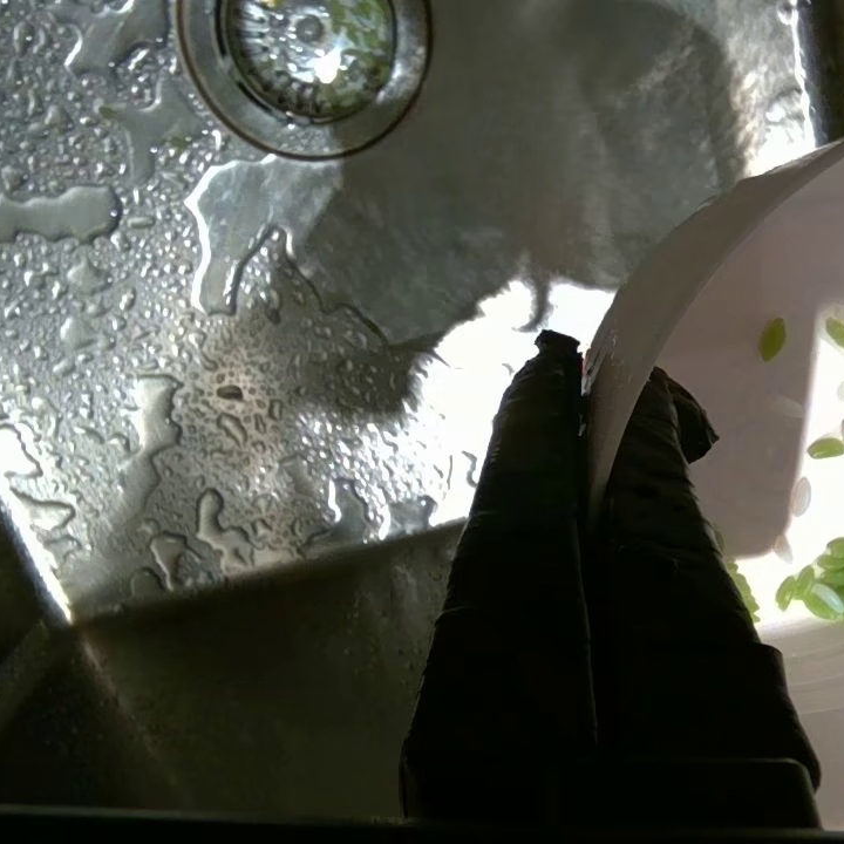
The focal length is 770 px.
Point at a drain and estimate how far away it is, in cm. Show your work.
Location: (306, 66)
Opposite edges: (194, 79), (421, 79)
Size in pixels = 421 - 194 = 227 px
Physical size ~ 11.1 cm
Depth = focal length * physical size / size in pixels = 770 * 11.1 / 227 = 37.7 cm
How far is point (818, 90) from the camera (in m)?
0.370
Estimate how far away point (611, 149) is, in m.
0.402
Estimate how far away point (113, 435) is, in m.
0.433
